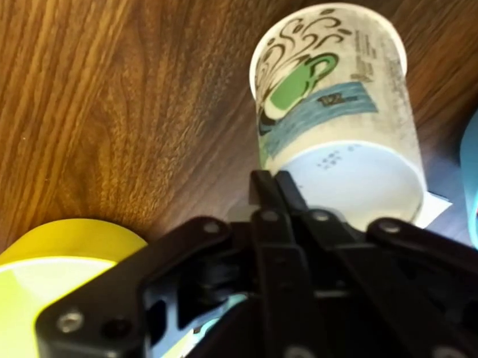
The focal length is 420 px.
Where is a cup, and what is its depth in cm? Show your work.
Position in the image: (333, 83)
Edges: (258, 130), (410, 106)
Apparent span = sqrt((410 - 258)^2 + (130 - 106)^2) = 154 px
Physical span ≈ 6.4 cm
Depth = focal length * physical span / apparent span = 420 * 6.4 / 154 = 17.5 cm
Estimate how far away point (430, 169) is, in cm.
32.6
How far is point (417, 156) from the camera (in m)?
0.158
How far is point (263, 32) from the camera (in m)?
0.249
